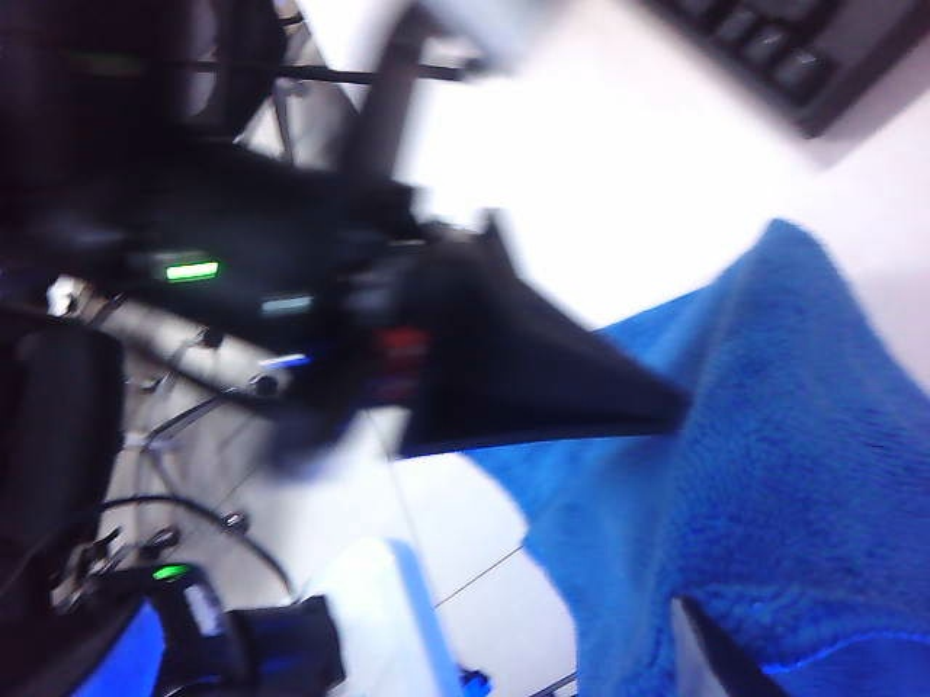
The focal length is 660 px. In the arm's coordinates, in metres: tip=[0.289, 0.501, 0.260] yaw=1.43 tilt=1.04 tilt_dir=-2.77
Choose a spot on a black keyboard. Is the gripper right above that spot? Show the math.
Black keyboard: at (808, 54)
Where the gripper would land: (814, 580)
Error right in the picture ≈ 0.032 m
Error up in the picture ≈ 0.201 m
Picture right, in the arm's axes = (cos(yaw), sin(yaw)) = (cos(1.43), sin(1.43)) = (0.140, 0.990)
Picture up, in the arm's axes = (-sin(yaw), cos(yaw)) = (-0.990, 0.140)
Move = error right · picture right + error up · picture up = 0.032 · (0.140, 0.990) + 0.201 · (-0.990, 0.140) = (-0.195, 0.060) m
Target = tip + move = (0.289, 0.501) + (-0.195, 0.060) = (0.094, 0.561) m
Length of the move = √((-0.195)² + 0.060²) = 0.204 m
Lined up (within 0.02 m)? 0.204 ≥ 0.02, so no
